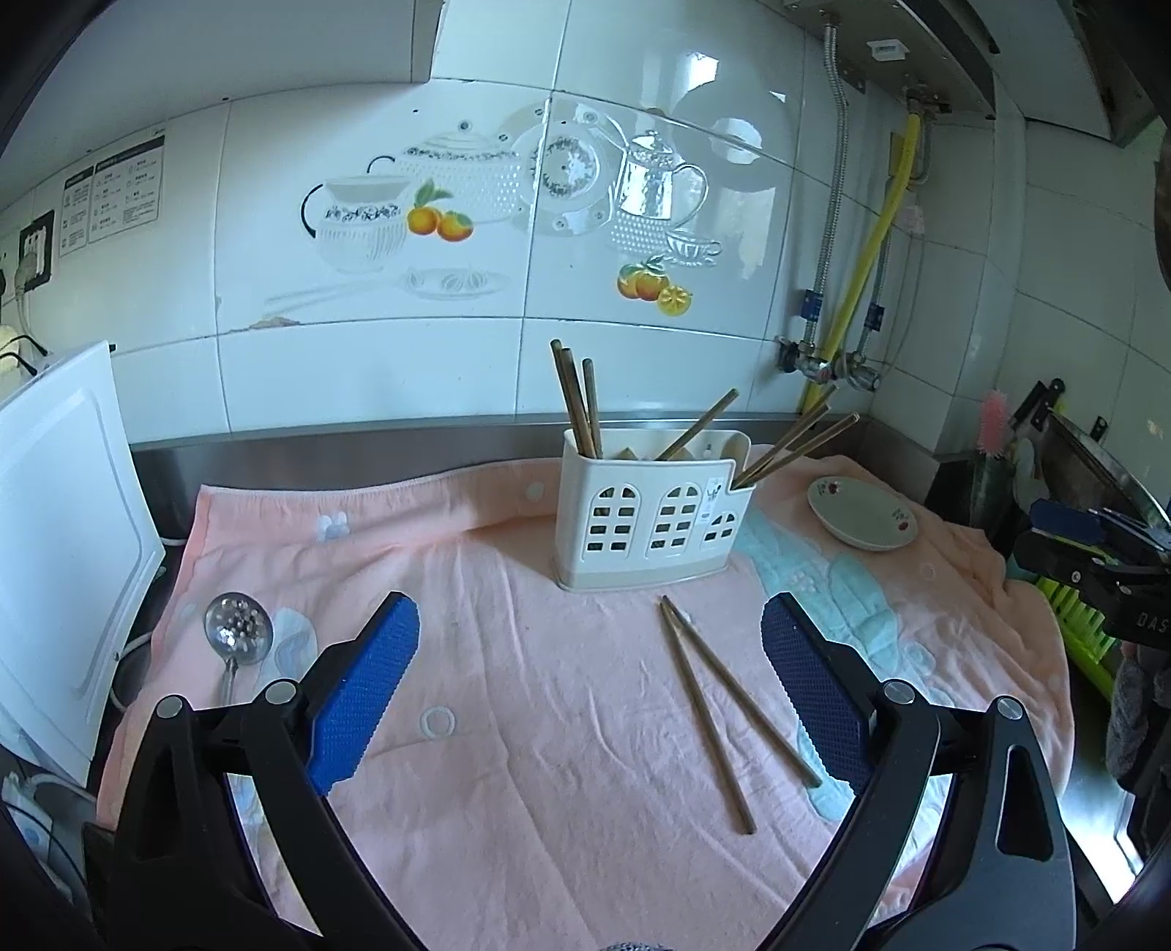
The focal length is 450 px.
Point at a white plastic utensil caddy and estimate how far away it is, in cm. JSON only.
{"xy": [636, 523], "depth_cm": 39.7}
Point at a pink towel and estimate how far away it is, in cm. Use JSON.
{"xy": [571, 817], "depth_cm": 22.4}
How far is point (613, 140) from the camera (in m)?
0.371
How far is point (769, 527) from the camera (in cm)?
56.9
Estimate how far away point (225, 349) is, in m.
0.328
